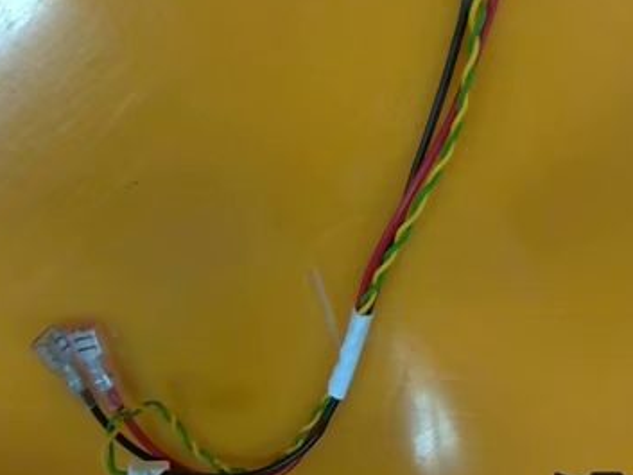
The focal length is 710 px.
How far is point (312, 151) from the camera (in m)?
0.146
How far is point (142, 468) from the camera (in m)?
0.177
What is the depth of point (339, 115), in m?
0.143
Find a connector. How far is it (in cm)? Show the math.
Pixel: (52, 348)
Edge pixels: (43, 334), (83, 383)
Size in pixels = √((83 - 43)² + (383 - 334)²) = 63 px
Real size ≈ 1.5 cm
Depth = focal length × real size / size in pixels = 710 × 1.5 / 63 = 16.9 cm
